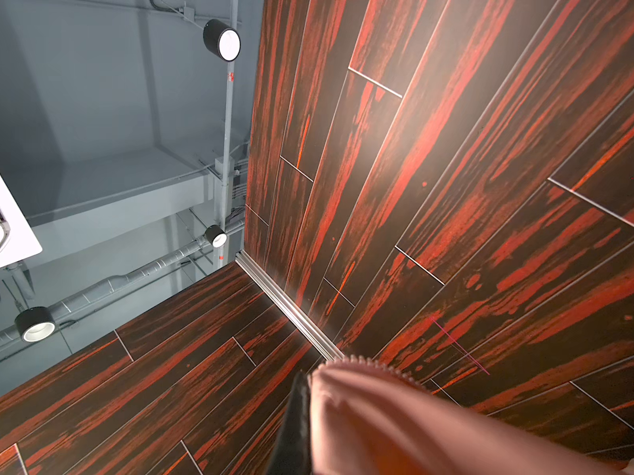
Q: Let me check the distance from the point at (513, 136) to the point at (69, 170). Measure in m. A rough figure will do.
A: About 2.75 metres, straight-line.
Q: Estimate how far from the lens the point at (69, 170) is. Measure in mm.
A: Maybe 1998 millimetres.
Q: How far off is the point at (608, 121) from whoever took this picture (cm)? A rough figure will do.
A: It's roughly 31 centimetres from the lens.
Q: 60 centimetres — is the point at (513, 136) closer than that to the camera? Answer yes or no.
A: Yes
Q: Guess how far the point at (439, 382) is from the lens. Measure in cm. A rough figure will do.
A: It's about 62 centimetres away.
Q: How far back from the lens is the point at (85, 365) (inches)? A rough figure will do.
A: I'd say 25 inches.
